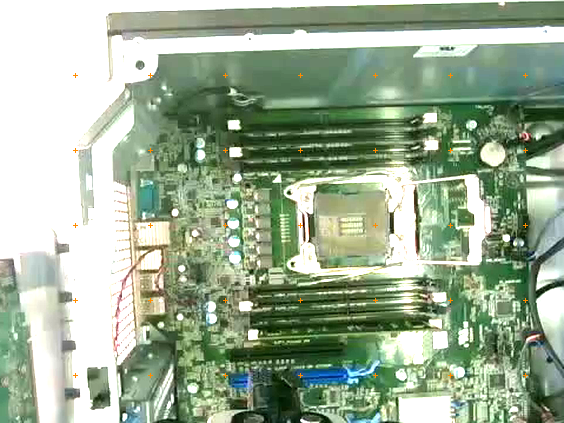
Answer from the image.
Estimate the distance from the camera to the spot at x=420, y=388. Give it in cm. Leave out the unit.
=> 37
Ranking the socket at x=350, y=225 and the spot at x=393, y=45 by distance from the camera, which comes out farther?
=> socket at x=350, y=225
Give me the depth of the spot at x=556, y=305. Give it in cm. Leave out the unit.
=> 39
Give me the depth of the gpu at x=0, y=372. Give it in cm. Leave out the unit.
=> 29
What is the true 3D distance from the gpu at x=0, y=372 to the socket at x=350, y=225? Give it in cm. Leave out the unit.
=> 27
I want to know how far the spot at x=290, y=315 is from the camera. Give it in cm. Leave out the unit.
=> 36
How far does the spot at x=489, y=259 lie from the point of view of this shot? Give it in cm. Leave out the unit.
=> 37
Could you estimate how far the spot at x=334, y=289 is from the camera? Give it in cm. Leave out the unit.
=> 36
